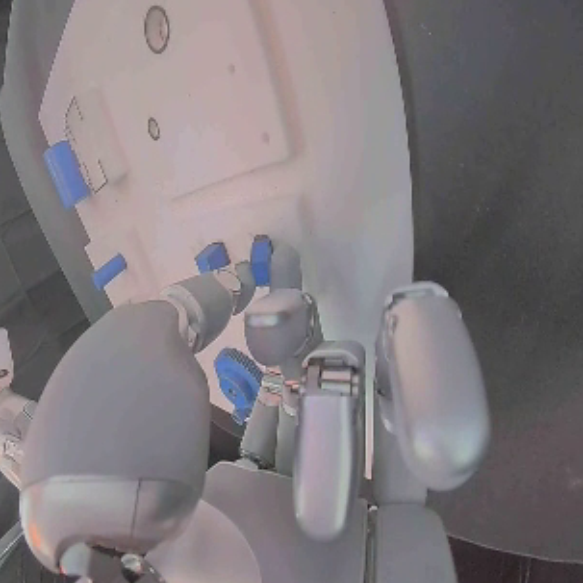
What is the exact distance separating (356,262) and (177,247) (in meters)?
0.136

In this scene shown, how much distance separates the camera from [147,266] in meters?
0.229

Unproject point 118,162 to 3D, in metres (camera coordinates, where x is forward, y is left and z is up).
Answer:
(0.173, 0.135, 0.088)

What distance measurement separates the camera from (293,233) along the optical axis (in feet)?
0.436

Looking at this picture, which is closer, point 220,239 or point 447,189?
point 447,189

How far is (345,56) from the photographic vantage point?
91mm

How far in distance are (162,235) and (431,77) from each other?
0.197 meters

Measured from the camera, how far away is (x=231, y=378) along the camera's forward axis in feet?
0.730

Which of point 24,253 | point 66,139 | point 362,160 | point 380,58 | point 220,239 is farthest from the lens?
point 24,253

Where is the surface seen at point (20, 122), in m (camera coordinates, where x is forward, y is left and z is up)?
(0.263, 0.457, 0.264)

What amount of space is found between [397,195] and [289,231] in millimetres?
54

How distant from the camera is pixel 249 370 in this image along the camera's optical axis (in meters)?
0.216

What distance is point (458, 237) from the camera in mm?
109

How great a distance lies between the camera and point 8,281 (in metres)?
0.592

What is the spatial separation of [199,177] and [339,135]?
0.083 m

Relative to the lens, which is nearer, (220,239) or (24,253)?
(220,239)

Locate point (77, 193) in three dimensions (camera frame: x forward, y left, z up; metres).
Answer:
(0.213, 0.224, 0.092)

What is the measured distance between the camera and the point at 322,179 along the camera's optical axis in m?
0.120

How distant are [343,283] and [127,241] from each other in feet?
0.664

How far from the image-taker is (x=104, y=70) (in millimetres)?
137

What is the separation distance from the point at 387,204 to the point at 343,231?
0.024 meters

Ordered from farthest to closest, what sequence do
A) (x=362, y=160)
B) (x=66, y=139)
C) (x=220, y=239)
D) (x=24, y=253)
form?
(x=24, y=253) > (x=66, y=139) > (x=220, y=239) > (x=362, y=160)

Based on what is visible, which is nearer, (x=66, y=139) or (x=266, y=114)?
(x=266, y=114)
